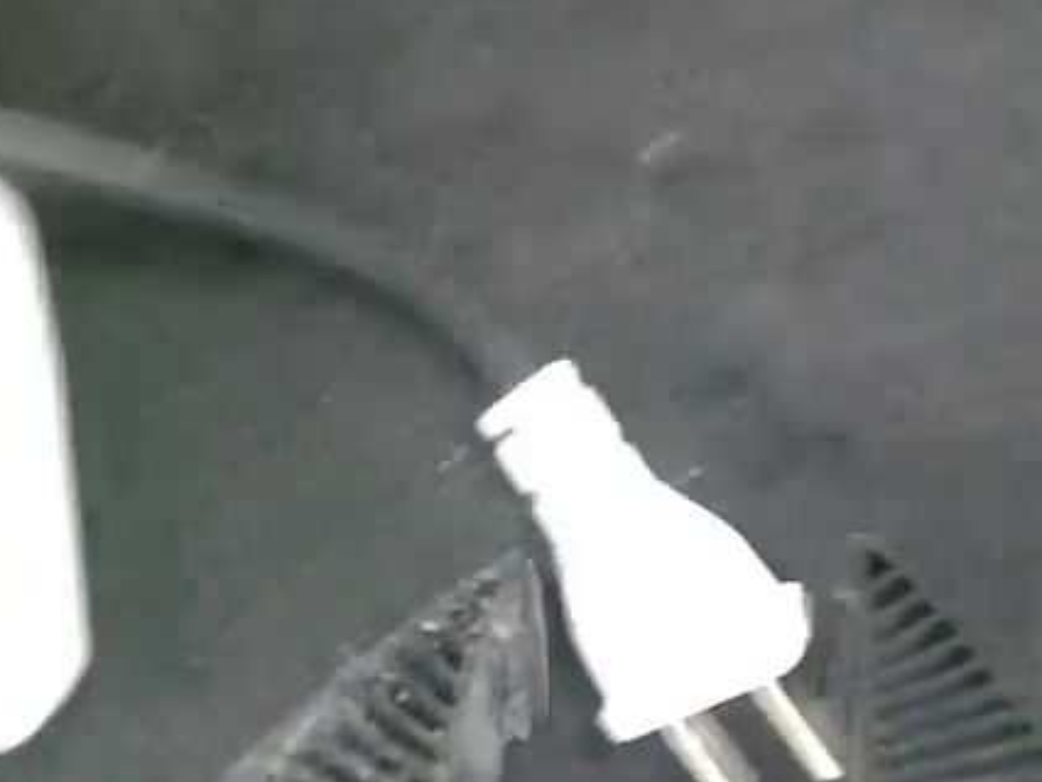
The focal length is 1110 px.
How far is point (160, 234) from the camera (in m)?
0.109
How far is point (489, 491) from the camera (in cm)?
12.2
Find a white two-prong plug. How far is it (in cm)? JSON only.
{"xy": [650, 587], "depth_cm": 12.0}
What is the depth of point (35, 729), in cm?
11.0
